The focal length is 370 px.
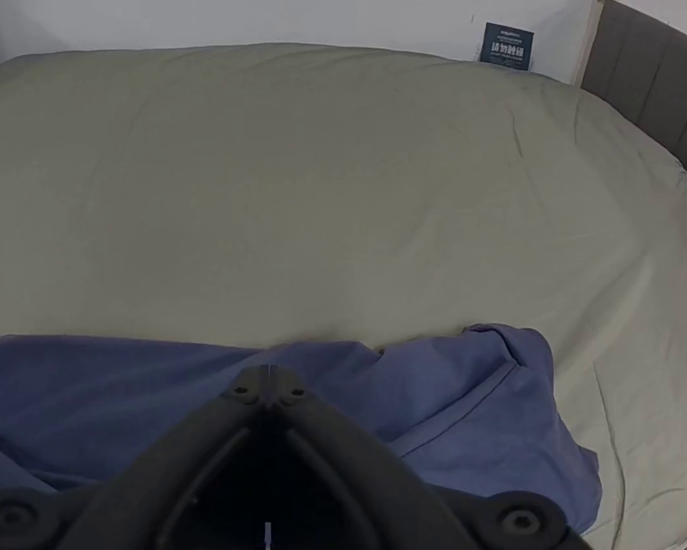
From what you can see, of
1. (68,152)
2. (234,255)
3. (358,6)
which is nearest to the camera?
(234,255)

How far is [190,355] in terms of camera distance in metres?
0.28

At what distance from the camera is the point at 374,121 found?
1.941 feet

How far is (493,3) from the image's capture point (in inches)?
33.85

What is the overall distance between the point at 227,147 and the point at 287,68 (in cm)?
36.6

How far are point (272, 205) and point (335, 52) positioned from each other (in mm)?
652

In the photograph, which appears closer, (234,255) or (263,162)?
(234,255)

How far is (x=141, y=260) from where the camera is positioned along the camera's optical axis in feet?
1.13

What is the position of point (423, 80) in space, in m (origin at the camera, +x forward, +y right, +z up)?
(0.754, 0.199, 0.430)

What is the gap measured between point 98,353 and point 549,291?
46.0 centimetres

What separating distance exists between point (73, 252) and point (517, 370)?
44.8 centimetres

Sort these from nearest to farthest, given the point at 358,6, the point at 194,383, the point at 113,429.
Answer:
the point at 113,429 → the point at 194,383 → the point at 358,6

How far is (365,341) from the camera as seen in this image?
0.33 meters

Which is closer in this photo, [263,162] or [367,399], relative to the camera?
[367,399]

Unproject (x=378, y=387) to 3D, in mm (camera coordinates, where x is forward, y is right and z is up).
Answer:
(264, 27, -82)

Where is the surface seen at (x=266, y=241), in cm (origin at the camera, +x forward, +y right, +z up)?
(38.8, -8.2, 3.6)

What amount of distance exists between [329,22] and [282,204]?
798 mm

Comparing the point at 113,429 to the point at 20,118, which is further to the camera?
the point at 20,118

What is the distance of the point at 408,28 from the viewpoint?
92.4 cm

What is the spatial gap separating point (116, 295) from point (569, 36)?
4.612ft

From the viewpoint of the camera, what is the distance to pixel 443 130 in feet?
1.96

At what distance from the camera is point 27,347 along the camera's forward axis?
0.23 meters

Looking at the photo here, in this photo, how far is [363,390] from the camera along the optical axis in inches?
10.37
